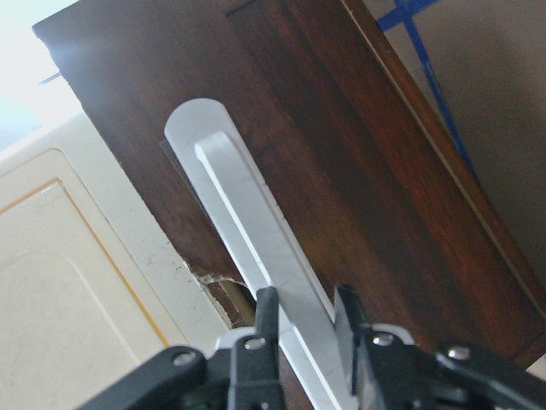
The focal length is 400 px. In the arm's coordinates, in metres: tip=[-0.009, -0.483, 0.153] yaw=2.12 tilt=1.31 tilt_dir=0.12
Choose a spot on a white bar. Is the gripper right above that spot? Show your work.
White bar: at (246, 223)
Going straight down, the gripper lands at: (308, 300)
Gap right in the picture ≈ -0.037 m
Gap up in the picture ≈ 0.014 m
Picture right, in the arm's axes = (cos(yaw), sin(yaw)) = (cos(2.12), sin(2.12)) = (-0.522, 0.853)
Picture up, in the arm's axes = (-sin(yaw), cos(yaw)) = (-0.853, -0.522)
Move = gap right × picture right + gap up × picture up = -0.037 × (-0.522, 0.853) + 0.014 × (-0.853, -0.522) = (0.007, -0.039) m
New position = tip + move = (-0.009, -0.483) + (0.007, -0.039) = (-0.002, -0.522) m
Distance to move = √(0.007² + (-0.039)²) = 0.040 m
Lined up (within 0.02 m)? 0.040 ≥ 0.02, so no
